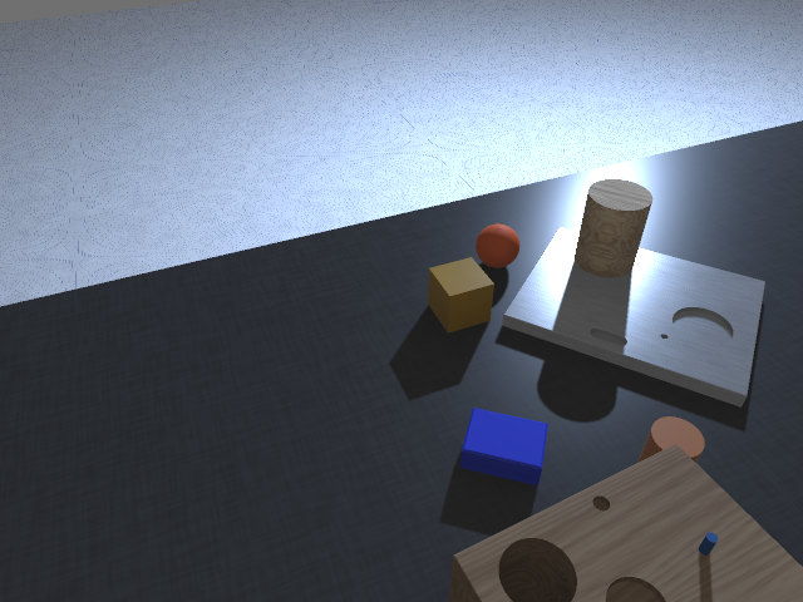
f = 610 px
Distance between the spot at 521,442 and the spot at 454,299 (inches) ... 5.1 inches
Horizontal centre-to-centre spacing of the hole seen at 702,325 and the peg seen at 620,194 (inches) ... 4.1 inches
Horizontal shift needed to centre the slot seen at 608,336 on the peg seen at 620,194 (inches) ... 4.0 inches
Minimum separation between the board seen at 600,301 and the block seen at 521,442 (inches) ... 3.7 inches
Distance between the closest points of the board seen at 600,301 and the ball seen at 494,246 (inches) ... 0.7 inches
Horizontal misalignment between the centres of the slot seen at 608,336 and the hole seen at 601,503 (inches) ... 7.7 inches
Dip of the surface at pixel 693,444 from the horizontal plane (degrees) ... 0 deg
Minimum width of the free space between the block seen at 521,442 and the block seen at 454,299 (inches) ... 3.7 inches
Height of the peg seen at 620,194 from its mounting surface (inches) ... 2.7 inches
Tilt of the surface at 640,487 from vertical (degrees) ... 90 deg
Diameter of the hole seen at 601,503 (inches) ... 0.3 inches
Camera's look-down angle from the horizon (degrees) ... 40 deg
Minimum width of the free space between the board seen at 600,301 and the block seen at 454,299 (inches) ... 0.4 inches
